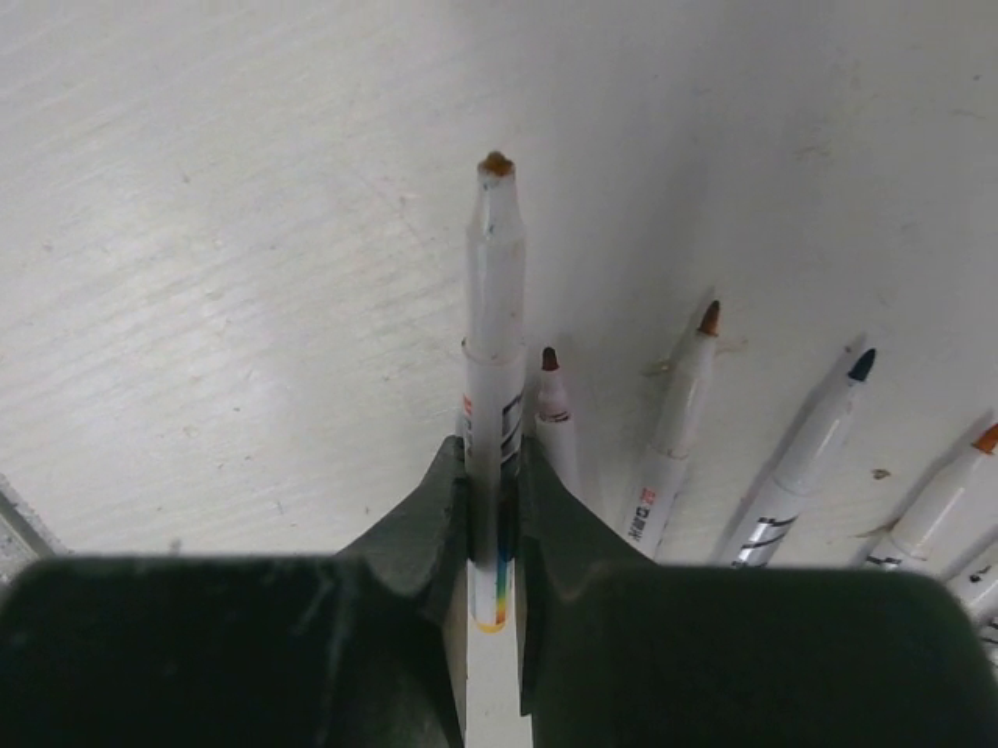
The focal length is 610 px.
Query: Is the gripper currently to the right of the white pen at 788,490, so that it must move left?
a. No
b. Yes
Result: a. No
